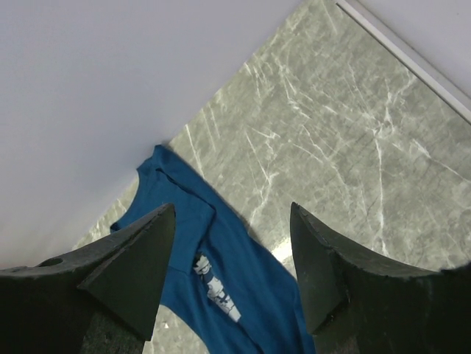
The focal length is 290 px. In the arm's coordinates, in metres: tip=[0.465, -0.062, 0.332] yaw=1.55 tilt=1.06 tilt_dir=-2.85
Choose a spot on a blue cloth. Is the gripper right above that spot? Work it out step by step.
Blue cloth: pixel (262, 289)
Spot straight below the gripper: (343, 206)
Offset right in the image: about -0.128 m
Offset up in the image: about -0.134 m
Image right, in the arm's axes = (cos(yaw), sin(yaw)) = (cos(1.55), sin(1.55)) = (0.021, 1.000)
Image up, in the arm's axes = (-sin(yaw), cos(yaw)) = (-1.000, 0.021)
Move = offset right * image right + offset up * image up = -0.128 * (0.021, 1.000) + (-0.134) * (-1.000, 0.021) = (0.131, -0.131) m
Target = tip + move = (0.465, -0.062) + (0.131, -0.131) = (0.596, -0.193) m
Length of the move = sqrt(0.131^2 + (-0.131)^2) = 0.185 m
Lined up (within 0.02 m)? 0.185 >= 0.02, so no
